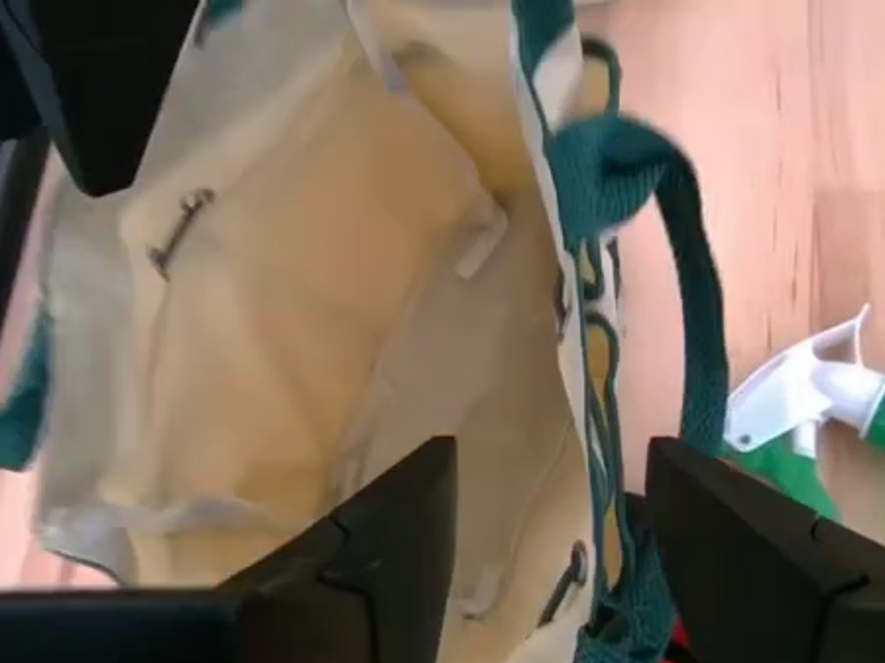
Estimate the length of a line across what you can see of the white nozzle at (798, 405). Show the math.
Actual size ~ 5.6 cm
Opposite edges: (730, 443), (866, 368)
Size in pixels = sqrt((866 - 730)**2 + (443 - 368)**2) = 155 px
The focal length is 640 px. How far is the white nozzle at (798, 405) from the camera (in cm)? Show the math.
Depth = focal length * actual size / size in pixels = 640 * 5.6 / 155 = 23.1 cm
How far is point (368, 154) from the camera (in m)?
0.232
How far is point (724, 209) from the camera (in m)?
0.277
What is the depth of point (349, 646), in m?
0.055
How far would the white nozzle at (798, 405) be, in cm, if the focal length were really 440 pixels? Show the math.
Depth = focal length * actual size / size in pixels = 440 * 5.6 / 155 = 15.9 cm
